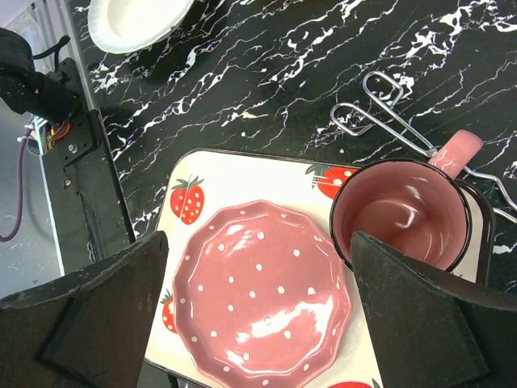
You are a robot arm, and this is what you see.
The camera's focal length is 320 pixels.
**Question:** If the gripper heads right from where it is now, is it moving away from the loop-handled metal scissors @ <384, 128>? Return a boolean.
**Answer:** False

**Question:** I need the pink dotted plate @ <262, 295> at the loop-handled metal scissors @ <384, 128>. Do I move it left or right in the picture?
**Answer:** Right.

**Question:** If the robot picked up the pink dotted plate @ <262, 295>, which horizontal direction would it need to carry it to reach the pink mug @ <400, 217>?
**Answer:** Right.

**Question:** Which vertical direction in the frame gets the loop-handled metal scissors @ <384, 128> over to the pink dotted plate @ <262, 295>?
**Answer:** Down.

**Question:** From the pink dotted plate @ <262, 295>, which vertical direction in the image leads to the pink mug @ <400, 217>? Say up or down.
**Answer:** Up.

